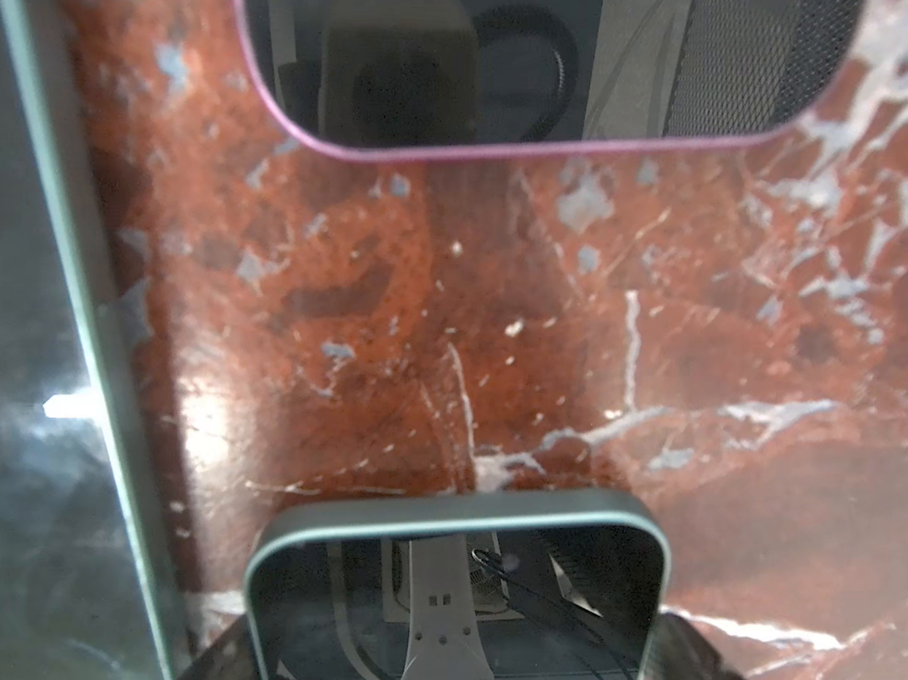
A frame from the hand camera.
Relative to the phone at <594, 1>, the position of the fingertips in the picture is lower.
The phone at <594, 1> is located 9.7 cm from the end effector's fingertips.
